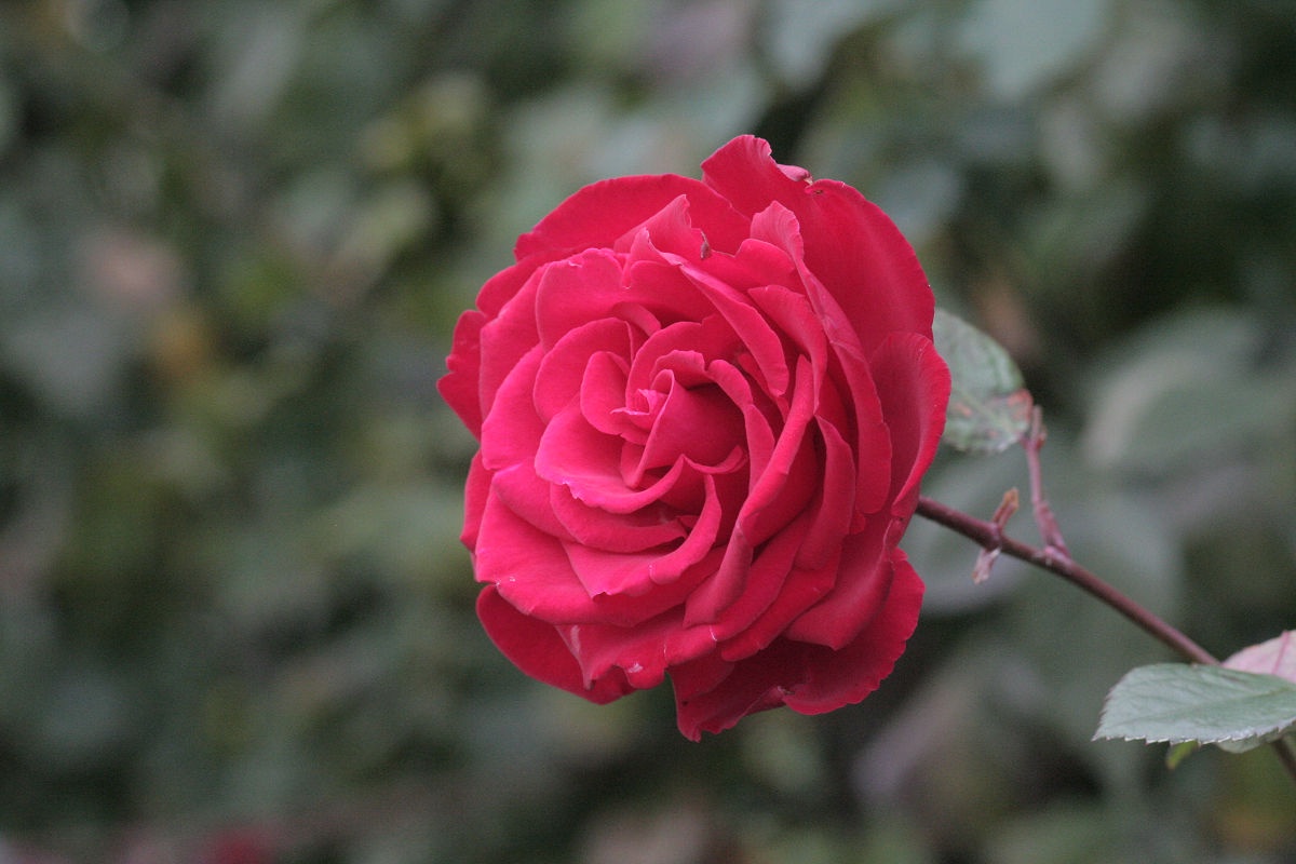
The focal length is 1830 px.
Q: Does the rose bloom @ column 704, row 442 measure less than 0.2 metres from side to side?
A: Yes
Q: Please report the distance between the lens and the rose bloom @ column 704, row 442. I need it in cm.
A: 28.0 centimetres
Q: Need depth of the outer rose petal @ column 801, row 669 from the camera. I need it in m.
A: 0.276 metres
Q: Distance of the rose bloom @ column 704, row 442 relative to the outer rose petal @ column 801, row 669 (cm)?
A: 3.7 centimetres
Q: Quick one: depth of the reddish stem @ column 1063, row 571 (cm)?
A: 28.7 centimetres
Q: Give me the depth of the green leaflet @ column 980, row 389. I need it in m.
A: 0.323 metres
